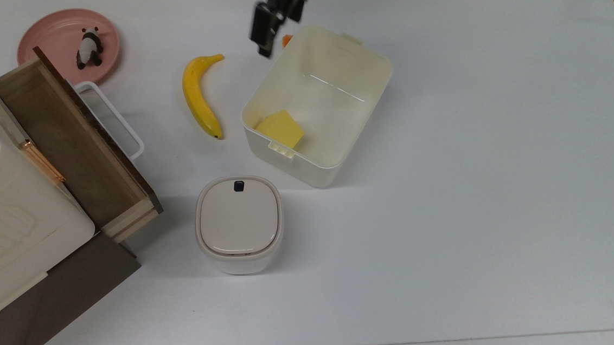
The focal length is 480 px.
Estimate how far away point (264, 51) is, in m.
0.683
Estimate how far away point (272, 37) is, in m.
0.657
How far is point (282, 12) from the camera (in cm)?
64.6
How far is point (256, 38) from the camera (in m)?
0.645
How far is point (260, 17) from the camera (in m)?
0.625
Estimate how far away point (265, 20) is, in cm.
61.8
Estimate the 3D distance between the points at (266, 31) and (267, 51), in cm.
5.7
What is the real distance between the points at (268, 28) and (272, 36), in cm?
3.0
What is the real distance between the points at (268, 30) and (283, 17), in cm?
3.4
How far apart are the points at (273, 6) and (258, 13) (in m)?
0.023
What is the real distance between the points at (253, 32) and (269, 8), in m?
0.046
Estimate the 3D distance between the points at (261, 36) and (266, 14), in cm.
3.8
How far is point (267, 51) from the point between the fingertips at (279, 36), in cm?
5.5
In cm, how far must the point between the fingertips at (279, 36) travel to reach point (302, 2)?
5.9
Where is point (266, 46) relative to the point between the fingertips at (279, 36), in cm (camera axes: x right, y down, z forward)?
-1.8, 2.7, -5.3
